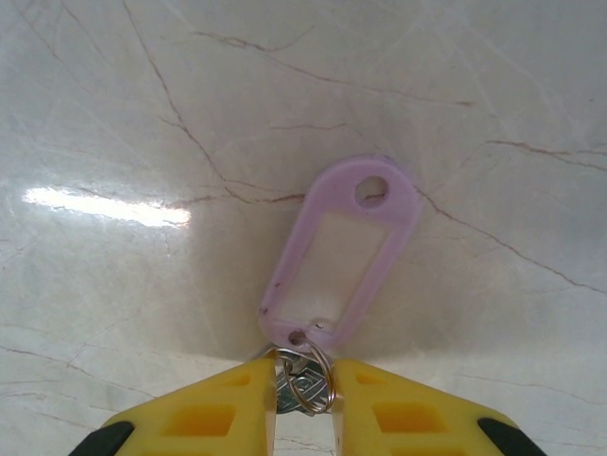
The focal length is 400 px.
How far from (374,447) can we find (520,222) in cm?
5.2

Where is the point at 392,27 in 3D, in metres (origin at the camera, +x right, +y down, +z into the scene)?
(0.014, -0.031, 0.061)

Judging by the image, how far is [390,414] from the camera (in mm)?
71

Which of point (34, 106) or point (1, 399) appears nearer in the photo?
point (34, 106)

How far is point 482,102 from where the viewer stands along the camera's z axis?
2.65 inches

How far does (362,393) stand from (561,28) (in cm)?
6.9

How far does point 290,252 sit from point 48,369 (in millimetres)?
71

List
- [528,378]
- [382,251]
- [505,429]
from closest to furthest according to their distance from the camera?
[505,429]
[382,251]
[528,378]

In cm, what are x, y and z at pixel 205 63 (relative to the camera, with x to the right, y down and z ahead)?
(-1.6, -2.6, 6.3)

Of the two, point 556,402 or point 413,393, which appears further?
point 556,402

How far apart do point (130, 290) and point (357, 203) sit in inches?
2.08

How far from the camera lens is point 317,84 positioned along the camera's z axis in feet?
0.214

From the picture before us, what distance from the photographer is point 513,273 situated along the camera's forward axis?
86mm

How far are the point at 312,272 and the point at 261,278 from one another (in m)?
0.011

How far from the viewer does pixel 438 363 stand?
0.325ft

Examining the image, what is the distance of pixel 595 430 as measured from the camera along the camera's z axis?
11.4 centimetres

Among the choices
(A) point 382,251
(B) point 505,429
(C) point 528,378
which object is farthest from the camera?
(C) point 528,378

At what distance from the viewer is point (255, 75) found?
0.064 m

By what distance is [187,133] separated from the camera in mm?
69

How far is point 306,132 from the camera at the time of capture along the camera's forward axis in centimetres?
6.9

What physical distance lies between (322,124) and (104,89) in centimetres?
3.7

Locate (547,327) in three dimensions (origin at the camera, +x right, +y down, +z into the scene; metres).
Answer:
(0.058, 0.024, 0.094)

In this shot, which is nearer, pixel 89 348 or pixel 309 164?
pixel 309 164
